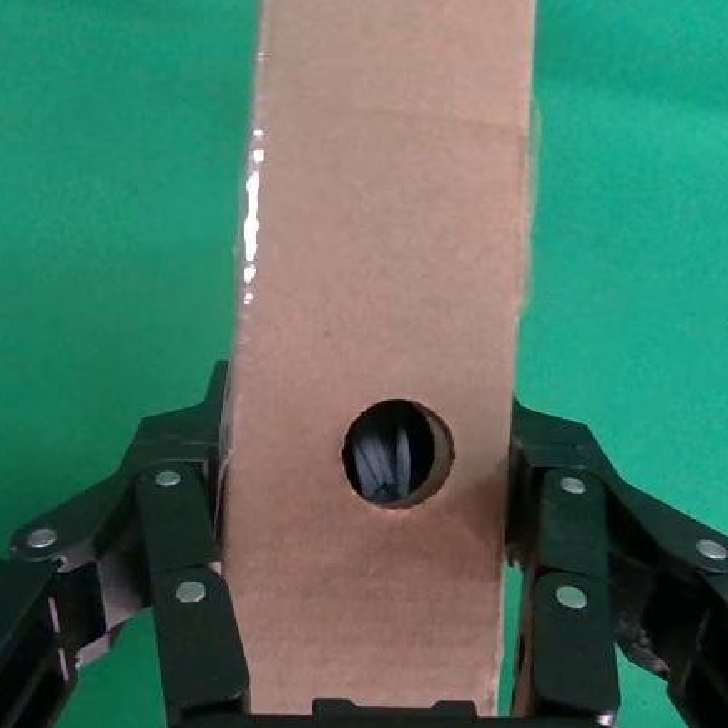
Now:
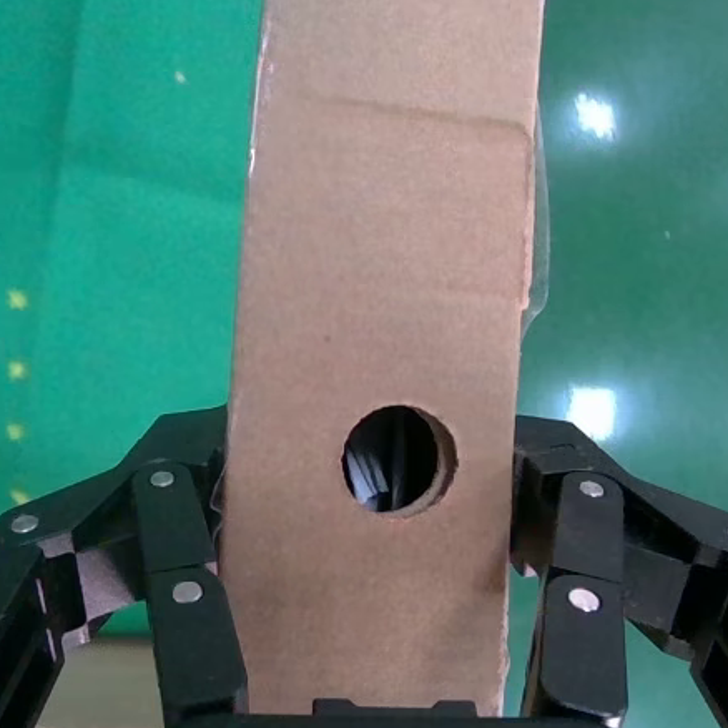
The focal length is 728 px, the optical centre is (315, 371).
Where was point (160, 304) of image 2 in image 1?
[563, 273]
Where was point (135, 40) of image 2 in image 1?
out of view
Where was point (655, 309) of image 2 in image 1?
out of view
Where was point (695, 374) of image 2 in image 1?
out of view
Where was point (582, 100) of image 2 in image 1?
out of view
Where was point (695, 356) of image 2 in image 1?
out of view
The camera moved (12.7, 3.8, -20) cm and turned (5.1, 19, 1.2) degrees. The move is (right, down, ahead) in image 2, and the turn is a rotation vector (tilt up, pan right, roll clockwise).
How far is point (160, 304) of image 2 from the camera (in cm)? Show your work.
In image 1: (563, 273)
Lens distortion: small
With the camera's turn undone = (563, 273) rotated by (-5.1, -19, -1.2) degrees = (310, 340)
Disparity in x = 310 - 160 = 150 px
Pixels from centre = 310 - 315 = -5 px
Depth = (focal length * move right - pixels from centre * move ahead) / disparity = (728 * 12.7 - (-5) * (-20)) / 150 = (9245.6 - 100) / 150 = 9145.6 / 150 = 61.0 cm
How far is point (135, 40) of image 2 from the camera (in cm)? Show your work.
In image 1: out of view, so can't triangulate
Estimated depth: about 62.5 cm
